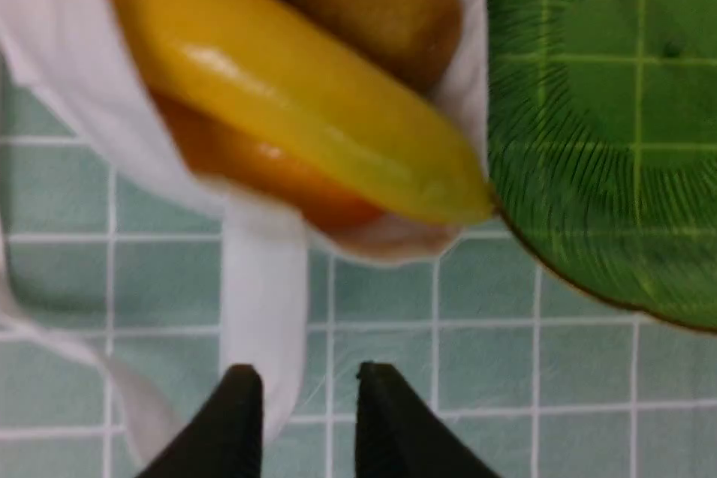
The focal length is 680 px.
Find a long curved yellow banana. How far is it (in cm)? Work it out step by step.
Location: (230, 52)
Edge pixels: (270, 143), (327, 34)
Size in pixels = sqrt((327 - 270)^2 + (143 - 34)^2) = 123 px
True size: about 3.6 cm
Distance = focal length * true size / size in pixels = 680 * 3.6 / 123 = 19.9 cm
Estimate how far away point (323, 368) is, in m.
0.30
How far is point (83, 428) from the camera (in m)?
0.28
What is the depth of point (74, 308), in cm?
28.4
